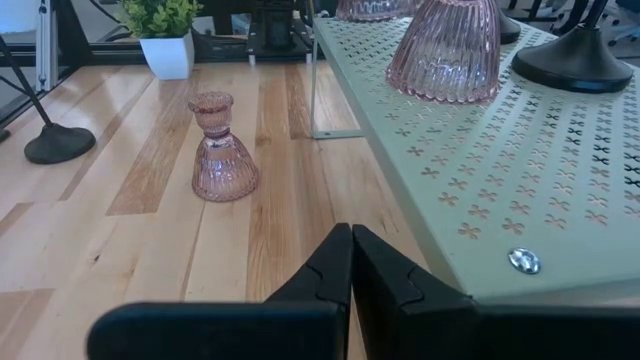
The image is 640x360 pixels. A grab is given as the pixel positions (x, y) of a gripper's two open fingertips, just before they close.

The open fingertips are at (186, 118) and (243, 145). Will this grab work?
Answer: Yes

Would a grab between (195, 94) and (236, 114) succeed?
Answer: No

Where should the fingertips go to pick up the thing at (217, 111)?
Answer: [[187, 150], [237, 111]]

